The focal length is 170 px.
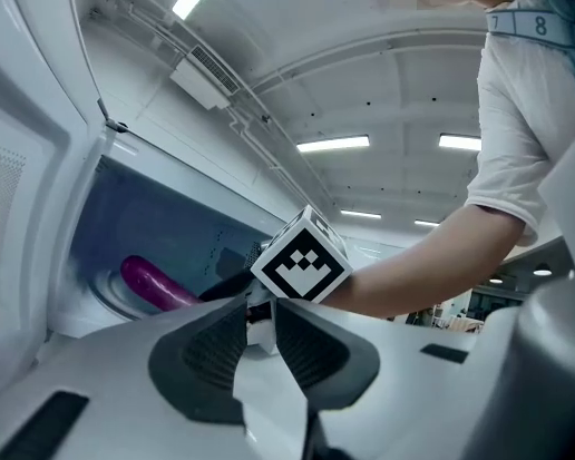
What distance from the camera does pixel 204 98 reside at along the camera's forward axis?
1.982 meters

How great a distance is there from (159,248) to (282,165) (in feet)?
12.211

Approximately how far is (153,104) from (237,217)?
9.715ft

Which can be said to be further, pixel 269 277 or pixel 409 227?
pixel 409 227

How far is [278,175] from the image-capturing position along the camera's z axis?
12.994 ft

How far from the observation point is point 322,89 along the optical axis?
2.220 m

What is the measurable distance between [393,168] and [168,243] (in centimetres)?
446.3

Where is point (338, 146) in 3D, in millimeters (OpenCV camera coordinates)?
(815, -1282, 2429)

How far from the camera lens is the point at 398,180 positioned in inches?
153.12

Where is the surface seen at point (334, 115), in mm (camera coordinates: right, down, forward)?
(927, -2078, 2696)

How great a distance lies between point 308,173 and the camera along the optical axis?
14.808 feet

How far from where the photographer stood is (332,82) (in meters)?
2.049

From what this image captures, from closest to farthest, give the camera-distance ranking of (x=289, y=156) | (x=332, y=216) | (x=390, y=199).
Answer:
1. (x=289, y=156)
2. (x=390, y=199)
3. (x=332, y=216)

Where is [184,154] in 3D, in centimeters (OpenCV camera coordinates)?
(-166.1, -124.5, 226.9)

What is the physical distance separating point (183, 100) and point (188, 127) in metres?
0.470

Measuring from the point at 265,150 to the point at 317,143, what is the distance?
1.036 metres

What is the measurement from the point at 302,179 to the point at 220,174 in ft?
7.597

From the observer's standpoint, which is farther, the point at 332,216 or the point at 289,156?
the point at 332,216

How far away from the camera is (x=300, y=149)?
2832 mm

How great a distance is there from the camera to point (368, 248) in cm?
526.7

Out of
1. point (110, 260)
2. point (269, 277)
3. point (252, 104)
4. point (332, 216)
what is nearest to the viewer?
point (269, 277)

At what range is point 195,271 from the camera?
16.46 inches
